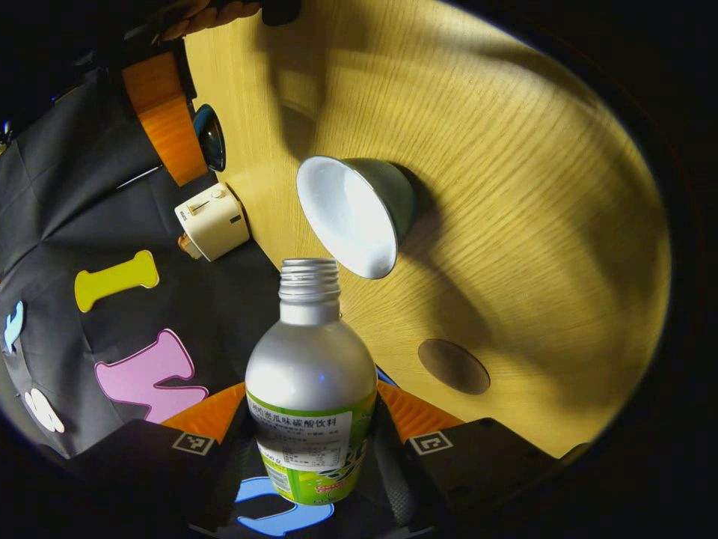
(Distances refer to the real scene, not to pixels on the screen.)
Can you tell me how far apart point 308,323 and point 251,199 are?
47.3 cm

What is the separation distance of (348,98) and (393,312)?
0.241m

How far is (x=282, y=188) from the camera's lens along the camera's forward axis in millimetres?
317

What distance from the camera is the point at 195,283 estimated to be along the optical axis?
53.8 cm

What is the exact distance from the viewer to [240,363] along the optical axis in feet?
1.537

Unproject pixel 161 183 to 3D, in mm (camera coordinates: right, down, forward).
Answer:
(-609, -330, 524)

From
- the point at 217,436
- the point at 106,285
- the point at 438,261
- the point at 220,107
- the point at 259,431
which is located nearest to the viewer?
the point at 217,436

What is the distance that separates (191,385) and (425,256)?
56.5 centimetres

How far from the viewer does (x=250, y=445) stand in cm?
7.9

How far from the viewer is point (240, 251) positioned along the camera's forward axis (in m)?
0.639

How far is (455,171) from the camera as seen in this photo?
0.117 metres

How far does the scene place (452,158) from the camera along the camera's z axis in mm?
112

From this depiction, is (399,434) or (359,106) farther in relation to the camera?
(359,106)

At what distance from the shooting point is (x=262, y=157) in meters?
0.301

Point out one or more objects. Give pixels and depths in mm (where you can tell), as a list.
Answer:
- tilted bottle (311, 389): 82 mm
- open teacup (351, 213)

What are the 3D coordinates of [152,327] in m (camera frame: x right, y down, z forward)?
(-0.514, 0.170, 0.423)

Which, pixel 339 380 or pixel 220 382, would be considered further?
pixel 220 382

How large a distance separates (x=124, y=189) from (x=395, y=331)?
3.070 feet
